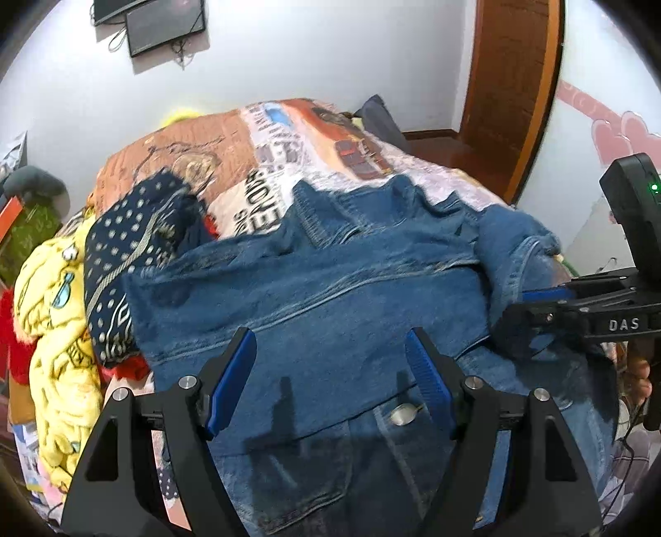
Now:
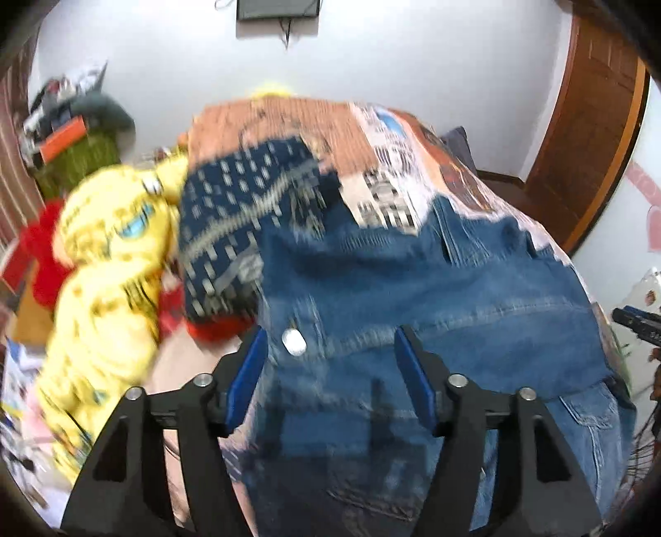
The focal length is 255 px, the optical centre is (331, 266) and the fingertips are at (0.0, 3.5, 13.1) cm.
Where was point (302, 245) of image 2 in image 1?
[144, 281]
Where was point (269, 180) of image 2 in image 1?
[143, 221]
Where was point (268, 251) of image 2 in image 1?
[128, 294]
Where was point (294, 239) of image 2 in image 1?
[140, 277]
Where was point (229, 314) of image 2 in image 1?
[125, 353]
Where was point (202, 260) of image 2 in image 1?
[95, 315]
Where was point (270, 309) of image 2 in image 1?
[143, 344]
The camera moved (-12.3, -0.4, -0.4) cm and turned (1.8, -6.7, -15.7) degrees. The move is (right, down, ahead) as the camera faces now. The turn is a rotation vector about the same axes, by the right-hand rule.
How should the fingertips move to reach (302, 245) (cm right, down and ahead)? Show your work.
Same point in image 1: (144, 281)
Lens distortion: too large to triangulate
Estimated depth ≈ 22.7 cm
Right of the camera = (x − centre x) × depth ÷ focal length = (302 − 331) × 22.7 ÷ 255 = -2.6 cm
Down from the camera = (y − centre y) × depth ÷ focal length = (245 − 266) × 22.7 ÷ 255 = -1.9 cm
Offset = (right, down, depth) − fingertips = (-2.6, -1.9, 22.7) − (0.0, 3.5, 13.1) = (-2.6, -5.4, 9.6) cm
If I closed now, would that point be between the fingertips? no
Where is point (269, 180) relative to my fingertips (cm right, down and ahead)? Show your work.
Same point in image 1: (143, 221)
Lens distortion: too large to triangulate
Estimated depth ≈ 31.6 cm
Right of the camera ≈ -8.1 cm
Down from the camera ≈ -11.4 cm
Offset = (right, down, depth) − fingertips = (-8.1, -11.4, 31.6) − (0.0, 3.5, 13.1) = (-8.1, -14.9, 18.5) cm
If I closed now, would that point be between the fingertips? no
